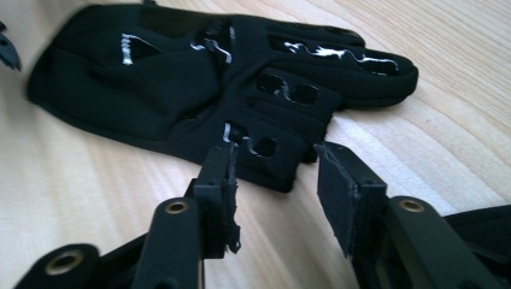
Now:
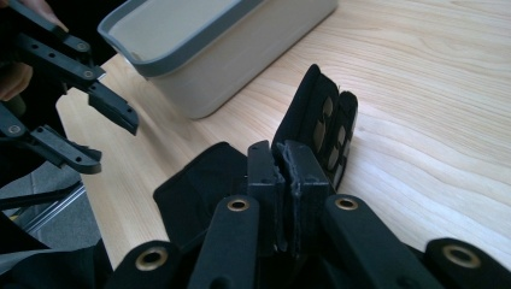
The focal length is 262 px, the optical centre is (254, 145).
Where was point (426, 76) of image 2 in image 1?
out of view
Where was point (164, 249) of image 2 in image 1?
on the gripper
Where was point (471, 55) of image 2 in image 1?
out of view
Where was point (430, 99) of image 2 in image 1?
[406, 0]
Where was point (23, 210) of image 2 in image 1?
out of view
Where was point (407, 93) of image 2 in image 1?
out of view
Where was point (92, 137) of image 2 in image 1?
out of view
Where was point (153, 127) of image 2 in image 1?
out of view
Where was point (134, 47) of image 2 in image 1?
out of view
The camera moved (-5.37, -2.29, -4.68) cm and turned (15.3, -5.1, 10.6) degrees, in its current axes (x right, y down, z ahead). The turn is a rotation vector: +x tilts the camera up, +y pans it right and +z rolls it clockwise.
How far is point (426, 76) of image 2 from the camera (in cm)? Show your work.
Match in image 1: out of view, so can't triangulate
Depth ≈ 23.0 cm
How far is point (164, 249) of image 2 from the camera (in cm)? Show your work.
Match in image 1: it moves with the camera, so can't triangulate
Depth ≈ 5.9 cm
